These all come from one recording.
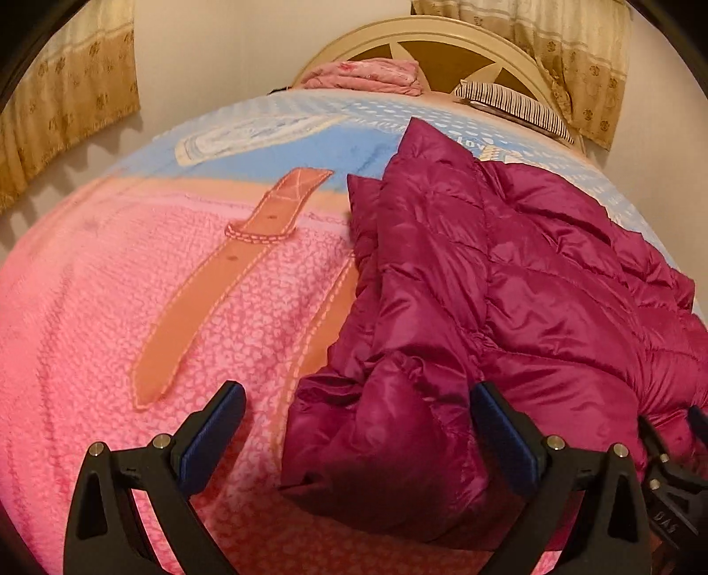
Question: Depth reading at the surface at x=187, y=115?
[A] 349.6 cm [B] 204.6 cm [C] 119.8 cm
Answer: C

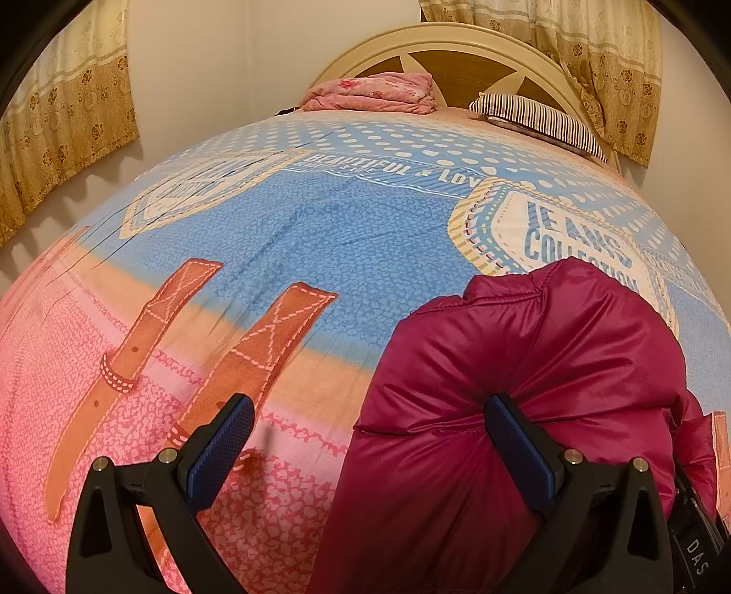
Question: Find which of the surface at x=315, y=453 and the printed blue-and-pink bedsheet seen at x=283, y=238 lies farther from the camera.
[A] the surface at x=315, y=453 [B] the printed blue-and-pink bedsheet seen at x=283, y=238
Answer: B

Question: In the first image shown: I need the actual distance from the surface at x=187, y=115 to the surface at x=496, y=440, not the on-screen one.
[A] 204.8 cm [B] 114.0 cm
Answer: A

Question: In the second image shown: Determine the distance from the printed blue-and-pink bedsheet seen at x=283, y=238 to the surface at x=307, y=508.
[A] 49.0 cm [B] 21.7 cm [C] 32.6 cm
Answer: B

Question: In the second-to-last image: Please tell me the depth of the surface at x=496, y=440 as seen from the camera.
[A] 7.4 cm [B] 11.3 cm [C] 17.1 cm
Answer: A

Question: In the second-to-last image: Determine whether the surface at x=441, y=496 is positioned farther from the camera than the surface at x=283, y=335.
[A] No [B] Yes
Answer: A

